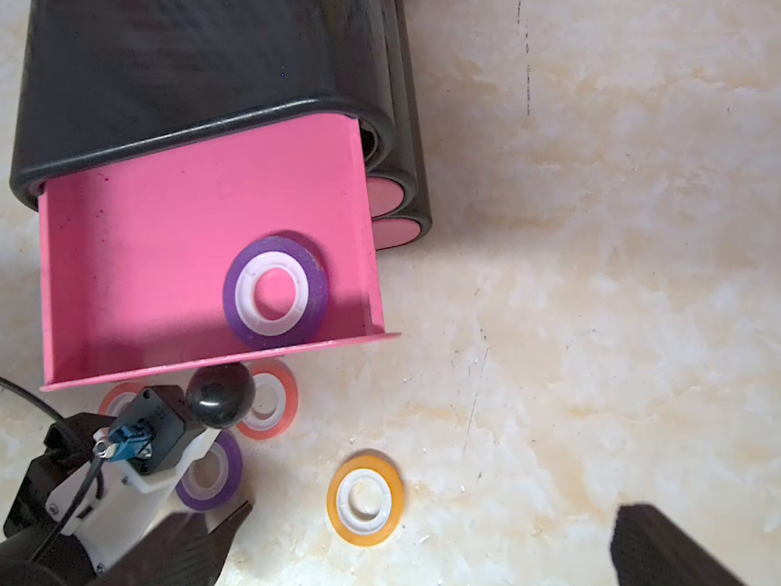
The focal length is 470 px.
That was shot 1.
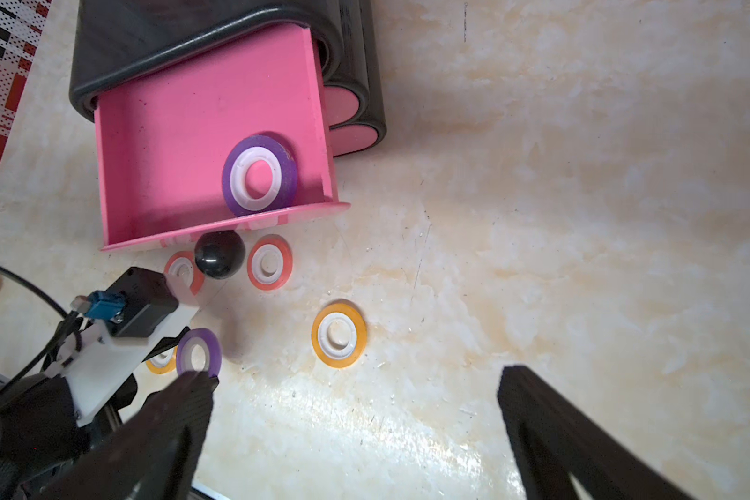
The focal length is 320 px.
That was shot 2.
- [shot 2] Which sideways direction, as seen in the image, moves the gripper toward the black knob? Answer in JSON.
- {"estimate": "left"}
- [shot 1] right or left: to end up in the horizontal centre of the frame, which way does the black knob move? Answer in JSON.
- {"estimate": "right"}
